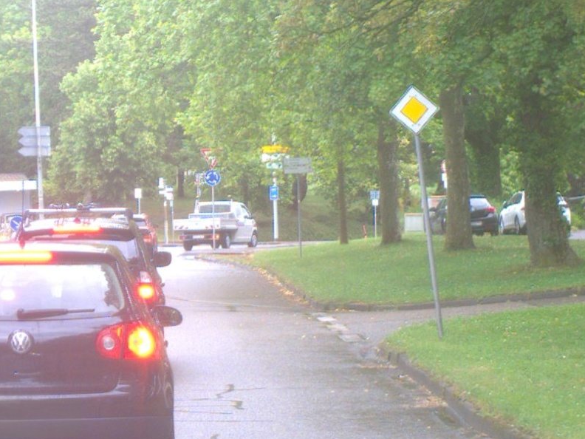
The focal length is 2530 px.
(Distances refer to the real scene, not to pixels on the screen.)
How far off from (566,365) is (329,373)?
3209mm

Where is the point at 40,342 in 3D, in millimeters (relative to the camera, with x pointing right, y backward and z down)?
(-1365, -13685, 663)

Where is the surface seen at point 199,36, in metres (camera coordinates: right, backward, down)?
(-2.30, -62.72, -4.49)

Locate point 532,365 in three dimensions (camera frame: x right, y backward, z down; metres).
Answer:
(2.26, -24.02, 1.36)

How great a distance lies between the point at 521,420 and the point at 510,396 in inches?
82.4

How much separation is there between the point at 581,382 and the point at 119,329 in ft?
29.3

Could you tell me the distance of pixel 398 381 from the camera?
24.8 meters

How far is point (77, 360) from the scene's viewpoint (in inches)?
536

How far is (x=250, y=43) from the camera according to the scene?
184 ft

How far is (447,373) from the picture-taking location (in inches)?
971

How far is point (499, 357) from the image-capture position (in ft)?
84.3

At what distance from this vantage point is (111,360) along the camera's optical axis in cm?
1369

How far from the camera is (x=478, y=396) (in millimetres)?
21696

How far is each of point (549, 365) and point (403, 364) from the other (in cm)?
394

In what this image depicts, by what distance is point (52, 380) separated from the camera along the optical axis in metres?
13.5

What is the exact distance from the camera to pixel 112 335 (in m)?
13.7
